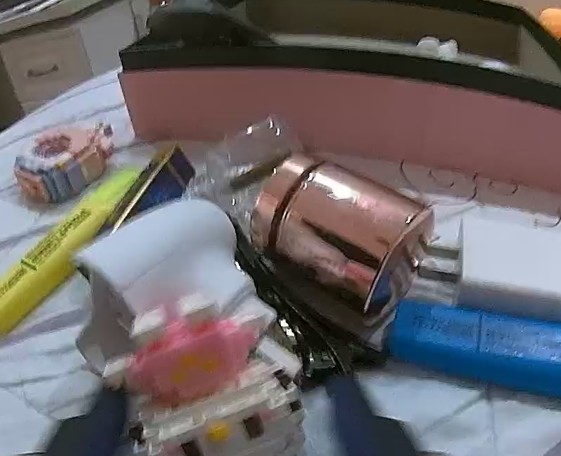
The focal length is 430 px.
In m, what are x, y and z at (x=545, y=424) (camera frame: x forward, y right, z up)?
(0.107, 0.085, -0.058)

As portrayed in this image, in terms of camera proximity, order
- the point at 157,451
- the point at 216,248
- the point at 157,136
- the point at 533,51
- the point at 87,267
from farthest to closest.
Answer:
the point at 533,51 → the point at 157,136 → the point at 216,248 → the point at 87,267 → the point at 157,451

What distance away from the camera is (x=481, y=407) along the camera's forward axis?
4.54 inches

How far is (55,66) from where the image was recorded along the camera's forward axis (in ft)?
3.075

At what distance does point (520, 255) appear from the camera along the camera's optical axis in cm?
13.8

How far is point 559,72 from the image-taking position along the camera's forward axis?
0.775 feet

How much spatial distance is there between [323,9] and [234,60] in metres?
0.221

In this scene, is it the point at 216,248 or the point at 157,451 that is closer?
the point at 157,451

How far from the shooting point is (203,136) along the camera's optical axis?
0.247m

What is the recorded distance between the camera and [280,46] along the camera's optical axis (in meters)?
0.201

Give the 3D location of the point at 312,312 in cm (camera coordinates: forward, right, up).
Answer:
(13.6, 1.0, -2.6)

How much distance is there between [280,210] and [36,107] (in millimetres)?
1168

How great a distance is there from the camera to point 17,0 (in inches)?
45.68

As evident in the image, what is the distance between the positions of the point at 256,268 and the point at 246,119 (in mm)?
112

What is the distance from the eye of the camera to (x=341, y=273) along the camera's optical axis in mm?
132

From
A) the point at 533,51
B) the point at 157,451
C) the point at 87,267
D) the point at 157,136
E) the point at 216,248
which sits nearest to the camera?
the point at 157,451

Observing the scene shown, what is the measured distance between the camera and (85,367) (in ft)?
0.430

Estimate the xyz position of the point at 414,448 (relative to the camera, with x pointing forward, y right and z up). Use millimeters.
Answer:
(78, 29, -44)

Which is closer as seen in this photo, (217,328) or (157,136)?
(217,328)

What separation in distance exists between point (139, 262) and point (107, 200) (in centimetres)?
8.6

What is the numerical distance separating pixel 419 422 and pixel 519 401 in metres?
0.036

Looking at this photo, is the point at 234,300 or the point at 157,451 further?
the point at 234,300

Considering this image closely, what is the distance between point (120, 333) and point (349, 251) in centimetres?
7.1
